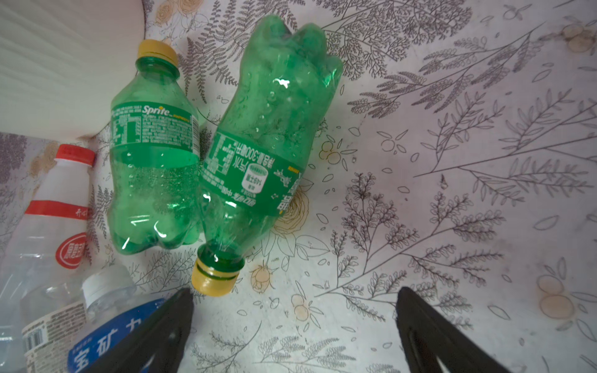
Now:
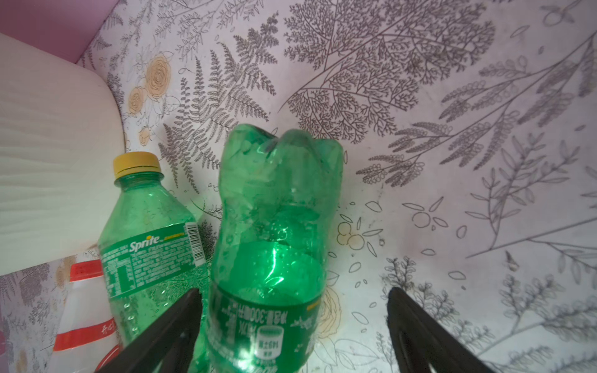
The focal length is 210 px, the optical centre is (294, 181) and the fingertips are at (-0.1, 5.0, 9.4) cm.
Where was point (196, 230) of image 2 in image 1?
[197, 131]
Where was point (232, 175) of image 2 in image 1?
[253, 54]
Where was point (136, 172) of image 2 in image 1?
[158, 57]
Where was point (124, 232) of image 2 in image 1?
[139, 98]
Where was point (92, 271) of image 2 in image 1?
[80, 156]
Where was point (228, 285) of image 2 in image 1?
[232, 130]
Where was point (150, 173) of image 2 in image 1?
[169, 64]
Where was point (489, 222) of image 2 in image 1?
[435, 152]
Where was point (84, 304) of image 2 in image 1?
[65, 182]
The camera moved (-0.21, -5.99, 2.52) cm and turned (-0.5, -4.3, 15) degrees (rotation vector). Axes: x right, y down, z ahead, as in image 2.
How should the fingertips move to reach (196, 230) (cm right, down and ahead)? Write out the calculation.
Match in image 1: (197, 131)
Lens distortion: small, but non-square pixels can throw off triangulation
Estimated depth ~ 16.5 cm
Right of the camera ~ -7.7 cm
Down from the camera ~ 3.6 cm
Offset = (right, down, depth) - fingertips = (-7.7, 3.6, 16.5) - (-0.1, 5.0, 9.4) = (-7.6, -1.4, 7.1) cm
Would the fingertips close on that exact spot? no
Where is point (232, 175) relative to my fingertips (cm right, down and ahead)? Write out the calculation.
Match in image 1: (253, 54)
Lens distortion: small, but non-square pixels can throw off triangulation
Estimated depth ~ 9.0 cm
Right of the camera = (x - centre x) * depth / focal length = (232 - 294) * 9.0 / 210 = -2.7 cm
Down from the camera = (y - centre y) * depth / focal length = (175 - 181) * 9.0 / 210 = -0.3 cm
Offset = (right, down, depth) - fingertips = (-2.7, -0.3, 9.0) - (-0.1, 5.0, 9.4) = (-2.6, -5.3, -0.4) cm
Would the fingertips close on that exact spot? no
